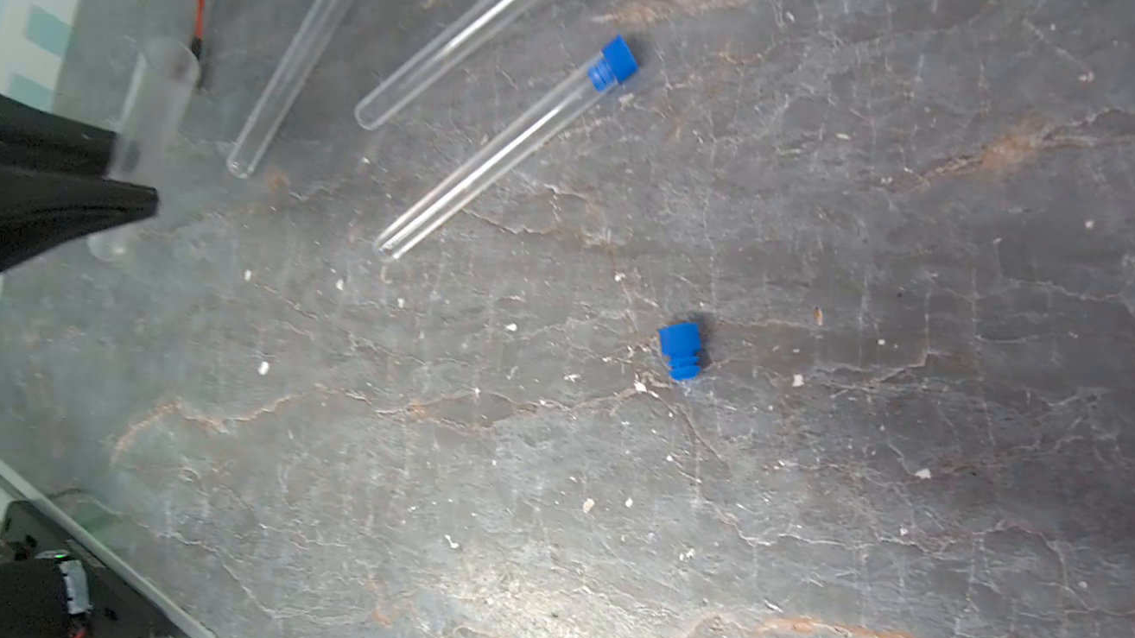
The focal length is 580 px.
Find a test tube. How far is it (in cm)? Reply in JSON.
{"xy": [610, 66], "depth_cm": 26.7}
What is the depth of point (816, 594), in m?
0.221
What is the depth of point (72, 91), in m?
0.488
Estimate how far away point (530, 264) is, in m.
0.286
